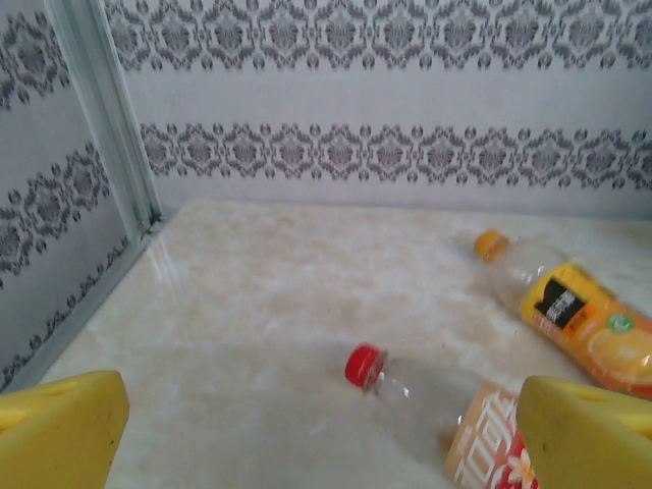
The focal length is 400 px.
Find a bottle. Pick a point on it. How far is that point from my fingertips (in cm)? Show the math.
Where the fingertips would meet: pixel (322, 394), depth ~ 9.4 cm
Bottle: pixel (555, 295), depth ~ 30.5 cm
Forward = object depth - fingertip depth = 30.5 - 9.4 = 21.1 cm
Right of the fingertips ~ 18.1 cm
Down from the fingertips ~ 0.3 cm
Distance = sqrt(forward**2 + right**2 + down**2) = sqrt(21.1**2 + 18.1**2 + 0.3**2) = 27.8 cm
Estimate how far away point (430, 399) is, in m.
0.290
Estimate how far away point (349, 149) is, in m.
0.485
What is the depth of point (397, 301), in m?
0.379
